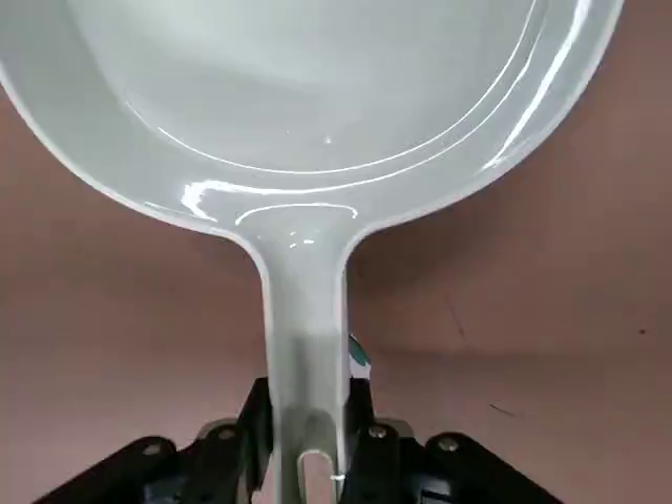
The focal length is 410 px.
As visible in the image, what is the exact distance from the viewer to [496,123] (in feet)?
0.52

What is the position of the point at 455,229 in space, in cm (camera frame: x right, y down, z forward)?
(6.5, -1.4, 22.5)

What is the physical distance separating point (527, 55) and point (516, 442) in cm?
24.1

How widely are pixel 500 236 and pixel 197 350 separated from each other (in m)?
0.20

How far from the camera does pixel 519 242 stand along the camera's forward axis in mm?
226

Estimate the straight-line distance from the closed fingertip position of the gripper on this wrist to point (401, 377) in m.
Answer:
0.12

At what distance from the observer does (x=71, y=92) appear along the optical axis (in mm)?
155

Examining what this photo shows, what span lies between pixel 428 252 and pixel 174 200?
13.8 cm

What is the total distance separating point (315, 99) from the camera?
0.18 metres

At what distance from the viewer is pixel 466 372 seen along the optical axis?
25.6 cm

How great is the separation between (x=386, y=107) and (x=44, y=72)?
132 millimetres

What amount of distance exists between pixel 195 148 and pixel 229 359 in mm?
141

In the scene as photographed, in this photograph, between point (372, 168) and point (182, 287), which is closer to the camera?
point (372, 168)

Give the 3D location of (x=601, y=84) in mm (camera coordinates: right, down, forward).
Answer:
(130, -83, 198)

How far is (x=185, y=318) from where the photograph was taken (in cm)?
25.1

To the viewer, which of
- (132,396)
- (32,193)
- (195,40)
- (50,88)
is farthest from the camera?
(132,396)

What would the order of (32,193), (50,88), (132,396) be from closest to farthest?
1. (50,88)
2. (32,193)
3. (132,396)

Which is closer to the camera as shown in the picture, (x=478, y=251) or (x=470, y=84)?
(x=470, y=84)

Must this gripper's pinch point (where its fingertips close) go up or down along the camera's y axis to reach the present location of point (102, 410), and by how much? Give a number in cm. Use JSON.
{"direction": "down", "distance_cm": 5.3}

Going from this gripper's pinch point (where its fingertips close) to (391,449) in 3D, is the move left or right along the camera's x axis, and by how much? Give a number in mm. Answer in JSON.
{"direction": "right", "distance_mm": 22}

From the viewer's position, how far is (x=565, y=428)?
0.879 ft

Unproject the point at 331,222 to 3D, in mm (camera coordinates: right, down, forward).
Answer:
(-2, -12, 155)

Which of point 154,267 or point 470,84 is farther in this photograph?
point 154,267

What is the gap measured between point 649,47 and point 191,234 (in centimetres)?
25.1

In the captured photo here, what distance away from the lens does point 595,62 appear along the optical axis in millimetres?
129

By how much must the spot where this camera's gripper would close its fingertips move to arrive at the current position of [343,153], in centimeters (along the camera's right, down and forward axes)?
(1.1, -9.8, 2.2)

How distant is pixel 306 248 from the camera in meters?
0.15
